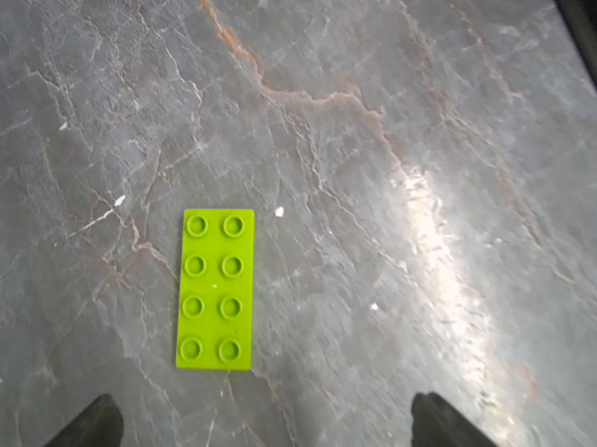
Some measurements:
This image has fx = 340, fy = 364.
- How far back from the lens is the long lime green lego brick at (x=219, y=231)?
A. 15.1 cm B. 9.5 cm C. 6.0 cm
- A
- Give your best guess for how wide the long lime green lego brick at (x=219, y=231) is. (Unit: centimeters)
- 3.1 cm
